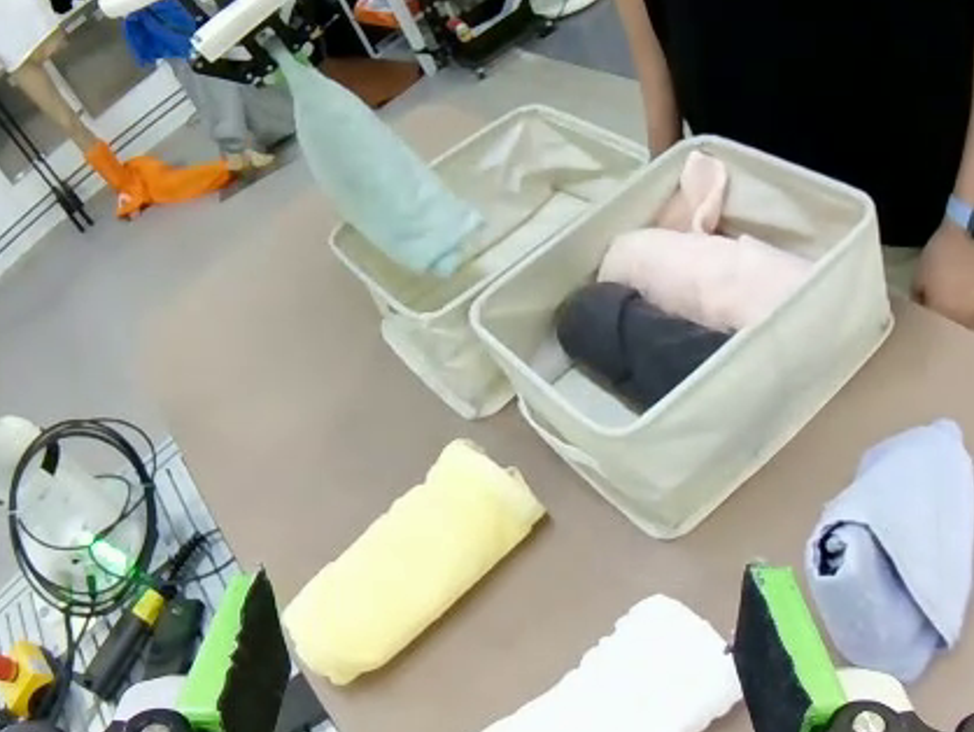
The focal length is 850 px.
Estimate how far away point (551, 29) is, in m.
3.311
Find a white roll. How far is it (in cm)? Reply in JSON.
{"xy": [586, 726], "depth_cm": 49.2}
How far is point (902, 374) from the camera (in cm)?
64.7
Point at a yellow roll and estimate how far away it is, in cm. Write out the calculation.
Pixel: (413, 555)
Endpoints: (368, 525), (450, 608)
Apparent size = sqrt((450 - 368)^2 + (608 - 525)^2) = 117 px
Actual size: about 9.1 cm
Distance = focal length * actual size / apparent size = 850 * 9.1 / 117 = 66.1 cm
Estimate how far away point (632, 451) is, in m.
0.553
